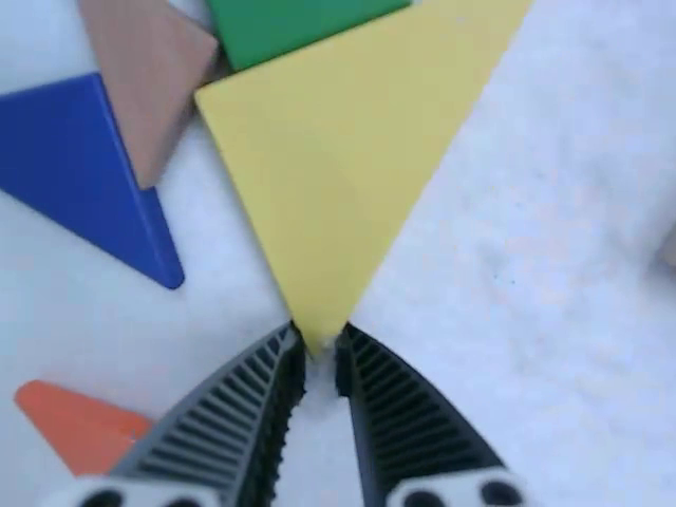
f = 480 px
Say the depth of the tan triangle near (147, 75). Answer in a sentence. The photo places the tan triangle near (147, 75) at a depth of 3.7 in.
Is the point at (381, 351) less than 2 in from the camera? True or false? false
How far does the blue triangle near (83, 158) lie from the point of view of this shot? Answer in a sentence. In this image, the depth of the blue triangle near (83, 158) is roughly 4.0 in.
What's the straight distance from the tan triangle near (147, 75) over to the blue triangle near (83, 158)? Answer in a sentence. The distance from the tan triangle near (147, 75) to the blue triangle near (83, 158) is 0.9 in.
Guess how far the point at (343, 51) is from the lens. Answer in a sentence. Seen from the camera, the point at (343, 51) lies at a depth of 3.6 in.
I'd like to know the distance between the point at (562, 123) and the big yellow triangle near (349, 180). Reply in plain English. Straight-line distance, the point at (562, 123) to the big yellow triangle near (349, 180): 1.9 in.
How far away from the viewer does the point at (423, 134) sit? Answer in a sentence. In camera coordinates, the point at (423, 134) has a depth of 3.8 in.
